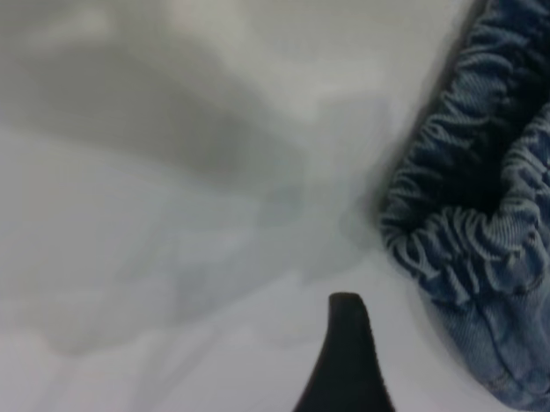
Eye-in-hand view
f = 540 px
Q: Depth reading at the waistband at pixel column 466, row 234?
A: 14.9 centimetres.
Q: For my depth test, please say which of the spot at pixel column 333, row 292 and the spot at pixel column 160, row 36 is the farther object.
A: The spot at pixel column 333, row 292.
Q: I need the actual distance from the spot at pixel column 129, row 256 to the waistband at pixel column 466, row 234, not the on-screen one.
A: 9.0 centimetres.
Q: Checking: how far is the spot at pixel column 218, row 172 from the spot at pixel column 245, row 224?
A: 1.8 centimetres.
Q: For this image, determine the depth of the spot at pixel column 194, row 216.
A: 13.9 centimetres.
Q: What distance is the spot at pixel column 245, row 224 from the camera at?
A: 14.7 centimetres.
